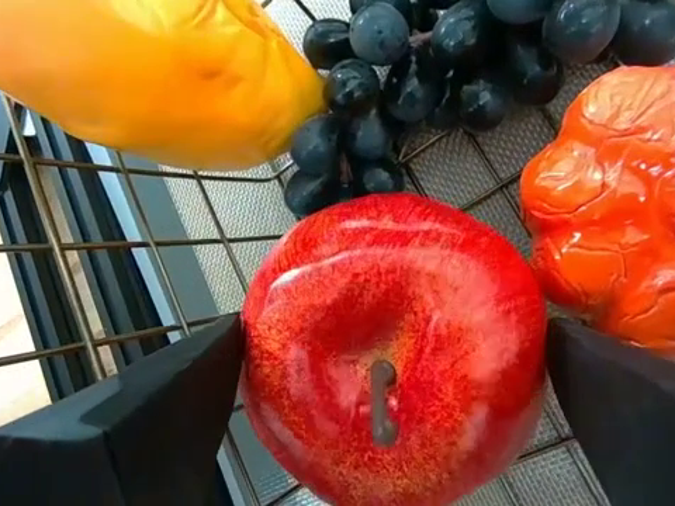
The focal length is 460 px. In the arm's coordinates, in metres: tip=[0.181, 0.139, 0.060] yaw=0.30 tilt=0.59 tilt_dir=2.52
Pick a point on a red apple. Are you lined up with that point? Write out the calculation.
Red apple: at (393, 352)
Spot straight below the gripper: (396, 336)
Offset right in the picture ≈ 0.002 m
Offset up in the picture ≈ -0.003 m
Picture right, in the arm's axes = (cos(yaw), sin(yaw)) = (cos(0.30), sin(0.30)) = (0.955, 0.296)
Picture up, in the arm's axes = (-sin(yaw), cos(yaw)) = (-0.296, 0.955)
Move = offset right * picture right + offset up * picture up = 0.002 * (0.955, 0.296) + (-0.003) * (-0.296, 0.955) = (0.003, -0.002) m
Goal = tip + move = (0.181, 0.139) + (0.003, -0.002) = (0.184, 0.137) m
Distance to move = sqrt(0.003^2 + (-0.002)^2) = 0.004 m
Lined up (within 0.02 m)? 0.004 < 0.02, so yes
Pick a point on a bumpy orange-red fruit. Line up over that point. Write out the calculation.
Bumpy orange-red fruit: at (674, 210)
Spot straight below the gripper: (396, 336)
Offset right in the picture ≈ 0.061 m
Offset up in the picture ≈ 0.029 m
Picture right, in the arm's axes = (cos(yaw), sin(yaw)) = (cos(0.30), sin(0.30)) = (0.955, 0.296)
Picture up, in the arm's axes = (-sin(yaw), cos(yaw)) = (-0.296, 0.955)
Move = offset right * picture right + offset up * picture up = 0.061 * (0.955, 0.296) + 0.029 * (-0.296, 0.955) = (0.050, 0.046) m
Goal = tip + move = (0.181, 0.139) + (0.050, 0.046) = (0.231, 0.185) m
Distance to move = sqrt(0.050^2 + 0.046^2) = 0.068 m
Already lined up (within 0.02 m)? 0.068 >= 0.02, so no
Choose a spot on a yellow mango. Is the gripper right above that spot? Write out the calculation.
Yellow mango: at (125, 70)
Spot straight below the gripper: (396, 336)
Offset right in the picture ≈ -0.062 m
Offset up in the picture ≈ 0.067 m
Picture right, in the arm's axes = (cos(yaw), sin(yaw)) = (cos(0.30), sin(0.30)) = (0.955, 0.296)
Picture up, in the arm's axes = (-sin(yaw), cos(yaw)) = (-0.296, 0.955)
Move = offset right * picture right + offset up * picture up = -0.062 * (0.955, 0.296) + 0.067 * (-0.296, 0.955) = (-0.079, 0.046) m
Goal = tip + move = (0.181, 0.139) + (-0.079, 0.046) = (0.102, 0.185) m
Distance to move = sqrt((-0.079)^2 + 0.046^2) = 0.091 m
Lined up (within 0.02 m)? 0.091 >= 0.02, so no
